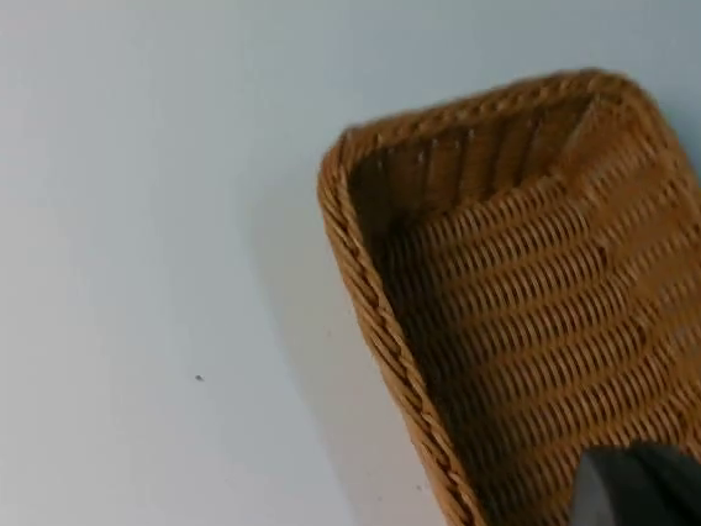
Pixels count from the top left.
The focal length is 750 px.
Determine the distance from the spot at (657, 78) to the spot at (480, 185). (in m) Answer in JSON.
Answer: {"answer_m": 0.166}
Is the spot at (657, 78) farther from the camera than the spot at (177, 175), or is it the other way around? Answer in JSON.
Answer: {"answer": "spot at (657, 78)"}
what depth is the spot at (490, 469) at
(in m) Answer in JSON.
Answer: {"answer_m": 0.380}
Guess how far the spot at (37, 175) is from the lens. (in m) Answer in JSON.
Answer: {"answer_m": 0.390}
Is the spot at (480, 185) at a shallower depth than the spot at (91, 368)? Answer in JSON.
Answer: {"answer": false}
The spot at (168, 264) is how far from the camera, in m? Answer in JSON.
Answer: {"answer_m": 0.390}
